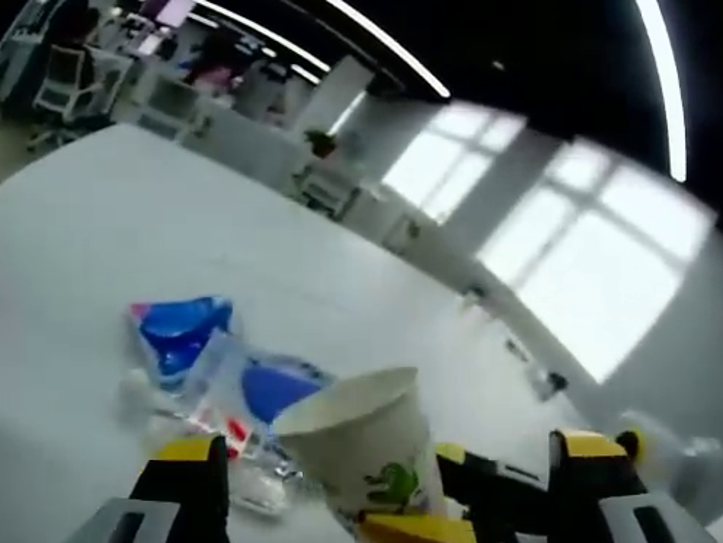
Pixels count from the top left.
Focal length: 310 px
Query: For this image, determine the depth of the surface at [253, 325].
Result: About 16.2 in
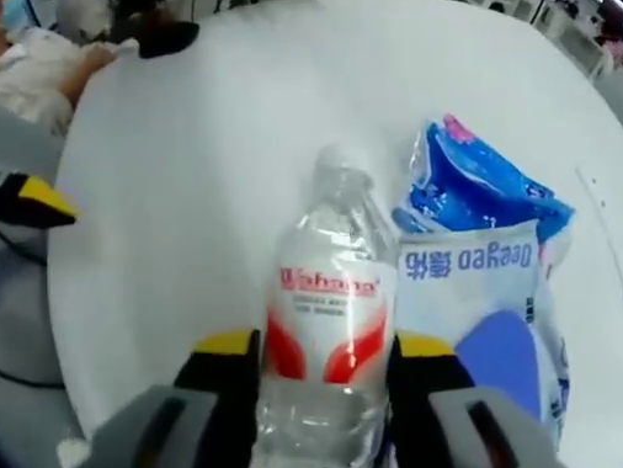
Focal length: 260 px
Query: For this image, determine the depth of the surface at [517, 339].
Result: About 4.2 in
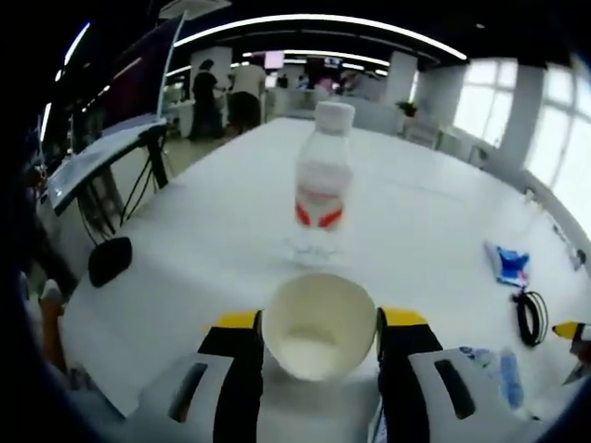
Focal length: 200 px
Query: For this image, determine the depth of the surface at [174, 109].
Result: About 122.9 in
